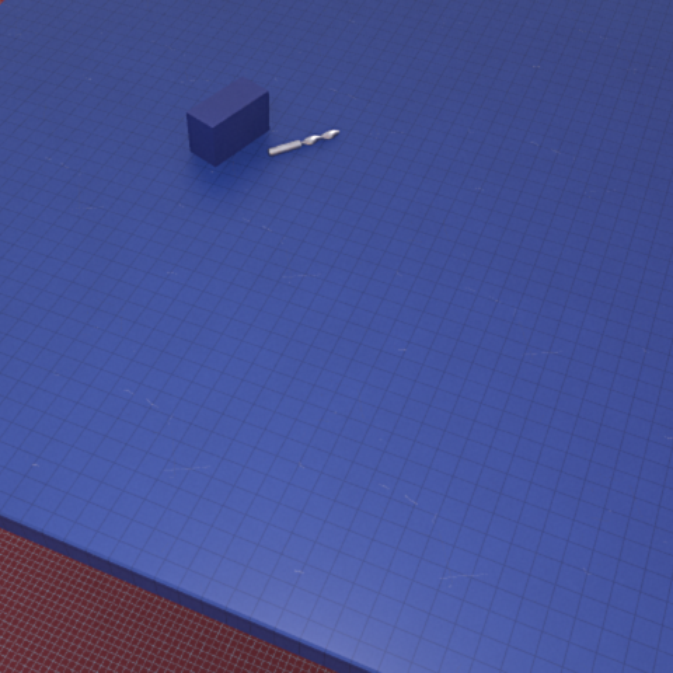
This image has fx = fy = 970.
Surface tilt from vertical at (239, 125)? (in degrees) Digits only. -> 0
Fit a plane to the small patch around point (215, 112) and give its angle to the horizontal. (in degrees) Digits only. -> 0
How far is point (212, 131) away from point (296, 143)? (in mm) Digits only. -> 98
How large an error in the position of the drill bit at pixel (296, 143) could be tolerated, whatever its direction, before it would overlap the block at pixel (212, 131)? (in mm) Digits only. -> 25
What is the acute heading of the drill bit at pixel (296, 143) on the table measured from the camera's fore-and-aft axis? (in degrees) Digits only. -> 61
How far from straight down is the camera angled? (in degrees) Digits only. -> 40
